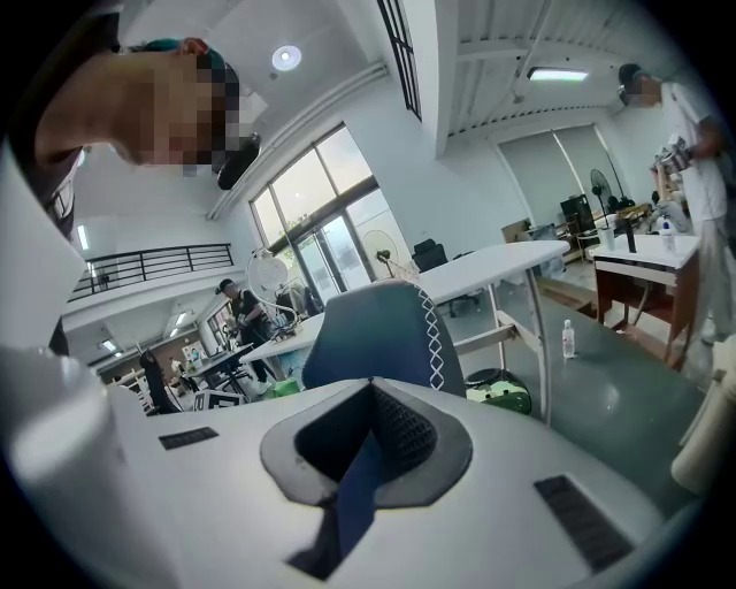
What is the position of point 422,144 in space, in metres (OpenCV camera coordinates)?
(0.970, -2.768, 2.574)

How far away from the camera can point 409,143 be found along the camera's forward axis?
2.636 m

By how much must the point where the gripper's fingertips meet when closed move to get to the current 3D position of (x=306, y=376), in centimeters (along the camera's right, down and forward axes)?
(-15.0, 15.1, 28.6)

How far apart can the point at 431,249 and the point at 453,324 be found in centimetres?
117.2

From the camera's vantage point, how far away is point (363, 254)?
364.2cm

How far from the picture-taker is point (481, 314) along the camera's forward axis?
1.855m

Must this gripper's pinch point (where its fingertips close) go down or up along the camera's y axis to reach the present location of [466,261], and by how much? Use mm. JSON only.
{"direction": "up", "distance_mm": 184}

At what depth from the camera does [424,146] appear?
2576 millimetres

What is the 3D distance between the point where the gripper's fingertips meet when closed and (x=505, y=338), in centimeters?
70.8

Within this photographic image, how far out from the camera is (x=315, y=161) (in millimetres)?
3486

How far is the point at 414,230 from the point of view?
118.79 inches

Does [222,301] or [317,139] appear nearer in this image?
[317,139]

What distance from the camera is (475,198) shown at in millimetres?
2557

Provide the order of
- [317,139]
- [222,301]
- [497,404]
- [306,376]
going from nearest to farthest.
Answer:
[306,376]
[497,404]
[317,139]
[222,301]

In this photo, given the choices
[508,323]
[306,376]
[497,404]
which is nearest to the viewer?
[306,376]

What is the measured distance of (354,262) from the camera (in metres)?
3.747

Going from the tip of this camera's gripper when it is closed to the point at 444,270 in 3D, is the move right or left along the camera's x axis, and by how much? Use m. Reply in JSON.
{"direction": "right", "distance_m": 0.302}

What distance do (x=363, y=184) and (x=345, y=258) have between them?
1.622 meters

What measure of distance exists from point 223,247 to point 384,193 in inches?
187.08

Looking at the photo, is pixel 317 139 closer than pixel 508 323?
No

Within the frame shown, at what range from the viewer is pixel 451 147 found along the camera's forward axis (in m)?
2.442

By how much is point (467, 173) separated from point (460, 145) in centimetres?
56.8

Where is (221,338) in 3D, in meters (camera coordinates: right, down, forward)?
(-5.933, 1.794, 5.611)

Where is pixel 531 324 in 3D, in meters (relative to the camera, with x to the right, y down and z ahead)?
(1.376, 0.265, 1.159)

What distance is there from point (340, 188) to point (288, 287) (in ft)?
8.428

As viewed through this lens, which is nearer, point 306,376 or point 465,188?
point 306,376

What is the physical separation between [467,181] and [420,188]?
0.857 metres
